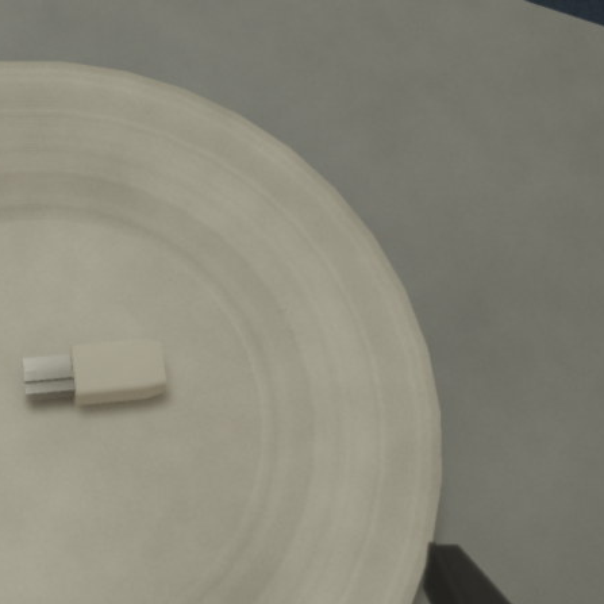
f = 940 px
Query: Is point <146, 539> inside 200 mm of the manipulator's finger tips?
Result: Yes
Query: Do you need to move left to be aligned with point <91, 61>?
Result: Yes
Query: Quick one: lateral offset from the jaws to point <520, 364>, in millimetres? Positive means right.
Result: 122
Query: How far must I push the gripper forward so the fingertips line up with point <520, 364>, in millimetres?
Result: 180
Query: Quick check: fingertips to point <91, 61>, along the approach axis, how far, in millimetres?
Result: 245
